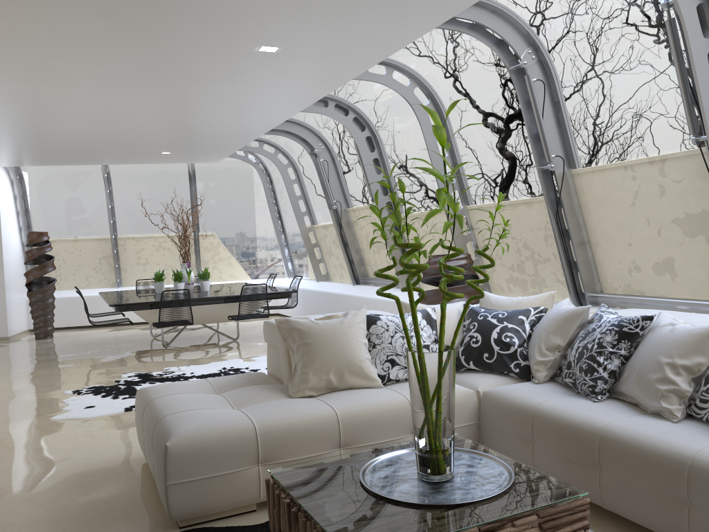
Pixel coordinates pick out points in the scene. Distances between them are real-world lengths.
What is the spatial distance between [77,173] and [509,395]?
33.6 feet

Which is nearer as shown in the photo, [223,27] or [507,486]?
[507,486]

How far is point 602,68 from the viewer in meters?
4.72

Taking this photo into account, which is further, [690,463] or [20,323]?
[20,323]

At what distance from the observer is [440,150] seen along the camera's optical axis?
272 inches

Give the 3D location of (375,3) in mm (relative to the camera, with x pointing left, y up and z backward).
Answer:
(-135, 1677, -3928)

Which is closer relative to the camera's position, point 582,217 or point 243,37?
point 243,37

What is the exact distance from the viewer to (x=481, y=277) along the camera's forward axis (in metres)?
6.96

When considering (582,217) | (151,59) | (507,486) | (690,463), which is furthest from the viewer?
(582,217)

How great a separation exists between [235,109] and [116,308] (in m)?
2.98

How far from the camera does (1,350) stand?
9291 mm

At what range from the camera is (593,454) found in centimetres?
292

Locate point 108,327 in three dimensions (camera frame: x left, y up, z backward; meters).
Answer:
(4.65, -1.17, -11.59)

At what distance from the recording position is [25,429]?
4939mm

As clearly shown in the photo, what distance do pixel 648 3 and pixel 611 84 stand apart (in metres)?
0.66

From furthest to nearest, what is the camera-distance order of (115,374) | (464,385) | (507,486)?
(115,374) > (464,385) > (507,486)

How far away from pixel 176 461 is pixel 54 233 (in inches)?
399

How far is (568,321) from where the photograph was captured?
12.1 feet

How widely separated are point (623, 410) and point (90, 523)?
277 centimetres

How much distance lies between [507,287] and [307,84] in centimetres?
296

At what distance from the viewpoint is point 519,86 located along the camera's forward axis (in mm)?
5144

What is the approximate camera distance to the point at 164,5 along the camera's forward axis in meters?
3.81

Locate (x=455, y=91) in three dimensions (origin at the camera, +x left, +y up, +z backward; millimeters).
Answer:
(-1027, 1783, -6261)
